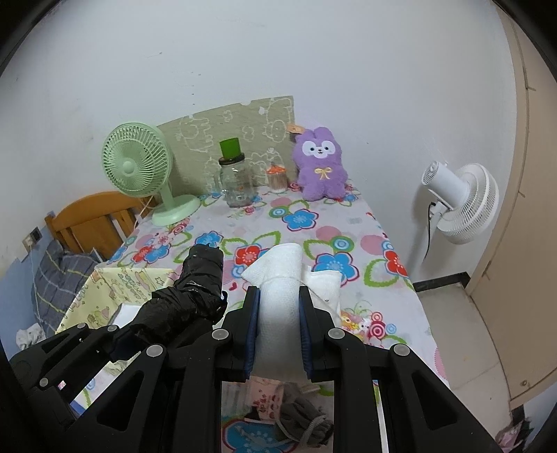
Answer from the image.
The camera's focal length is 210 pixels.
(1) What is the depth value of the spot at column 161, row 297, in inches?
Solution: 4.4 inches
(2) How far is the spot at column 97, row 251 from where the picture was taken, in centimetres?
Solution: 84.0 centimetres
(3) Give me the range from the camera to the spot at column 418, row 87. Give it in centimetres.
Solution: 45.1 centimetres
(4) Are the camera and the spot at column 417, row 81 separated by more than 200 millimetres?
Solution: yep
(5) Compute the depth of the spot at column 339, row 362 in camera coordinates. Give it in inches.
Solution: 2.6 inches
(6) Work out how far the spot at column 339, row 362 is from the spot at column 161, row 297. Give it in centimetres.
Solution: 10.2 centimetres
